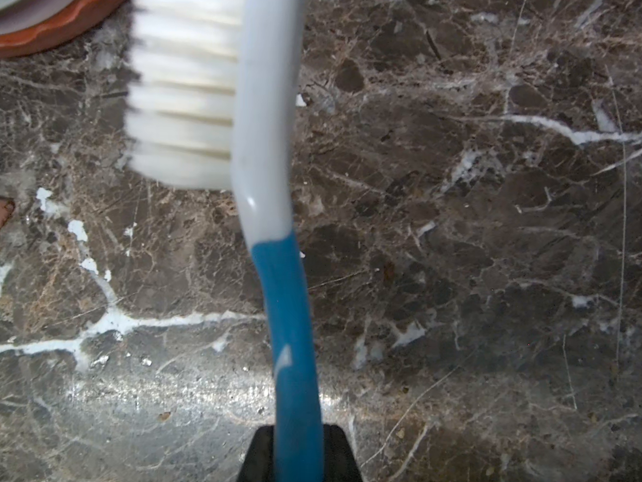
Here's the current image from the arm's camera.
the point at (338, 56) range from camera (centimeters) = 18
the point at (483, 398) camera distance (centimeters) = 18
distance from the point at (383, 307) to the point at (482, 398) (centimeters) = 7
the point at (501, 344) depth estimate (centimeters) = 19
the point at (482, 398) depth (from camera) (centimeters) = 18
